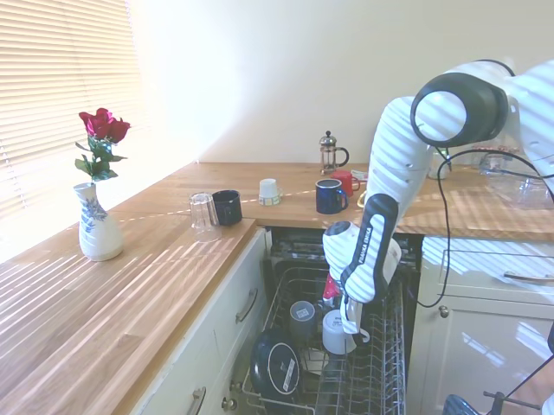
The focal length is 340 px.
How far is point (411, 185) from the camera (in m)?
0.638
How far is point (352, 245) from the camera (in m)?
0.802
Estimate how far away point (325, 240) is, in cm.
81.0
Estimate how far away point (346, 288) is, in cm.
84.4
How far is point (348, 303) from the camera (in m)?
0.832
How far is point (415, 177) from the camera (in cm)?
63.6
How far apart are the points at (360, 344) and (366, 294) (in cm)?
27.8
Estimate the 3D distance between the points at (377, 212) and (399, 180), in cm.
7.1
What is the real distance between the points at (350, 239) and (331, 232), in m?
0.048
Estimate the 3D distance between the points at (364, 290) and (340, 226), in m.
0.166
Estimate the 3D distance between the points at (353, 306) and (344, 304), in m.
0.029
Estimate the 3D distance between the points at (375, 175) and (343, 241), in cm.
19.5
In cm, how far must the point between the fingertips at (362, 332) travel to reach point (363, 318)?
4.2
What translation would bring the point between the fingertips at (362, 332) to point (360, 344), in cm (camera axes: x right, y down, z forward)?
-1.6, 1.6, -4.4
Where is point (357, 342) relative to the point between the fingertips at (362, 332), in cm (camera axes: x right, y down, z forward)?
-2.5, 1.1, -4.5
